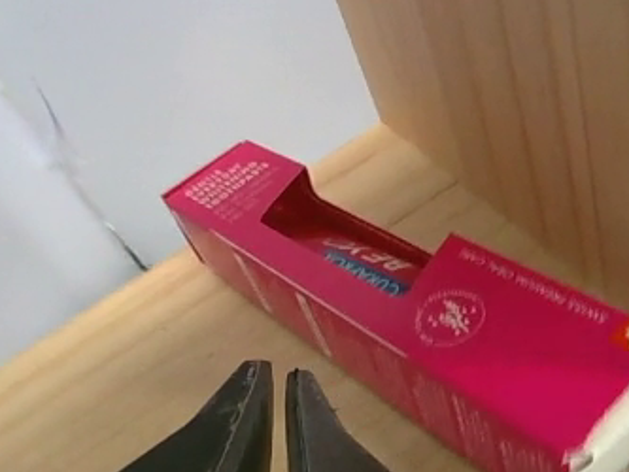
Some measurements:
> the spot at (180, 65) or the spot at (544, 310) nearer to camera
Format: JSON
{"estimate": "spot at (544, 310)"}
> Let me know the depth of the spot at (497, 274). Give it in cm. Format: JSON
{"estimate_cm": 17}
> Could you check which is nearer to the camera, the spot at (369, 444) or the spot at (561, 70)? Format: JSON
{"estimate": "spot at (561, 70)"}
